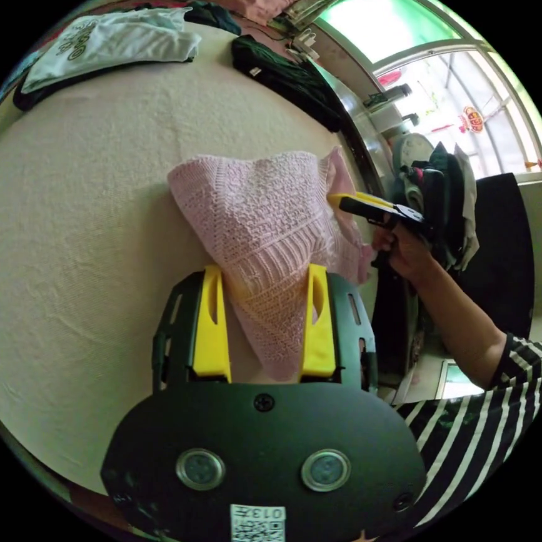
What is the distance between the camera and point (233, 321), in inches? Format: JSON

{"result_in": 5.2}

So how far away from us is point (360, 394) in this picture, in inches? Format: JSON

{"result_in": 1.9}

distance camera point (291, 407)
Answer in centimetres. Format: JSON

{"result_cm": 4.5}

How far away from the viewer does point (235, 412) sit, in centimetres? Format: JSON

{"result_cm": 4.3}

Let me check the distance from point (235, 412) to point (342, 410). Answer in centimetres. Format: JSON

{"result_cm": 3.4}

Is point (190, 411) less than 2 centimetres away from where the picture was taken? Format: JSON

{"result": false}

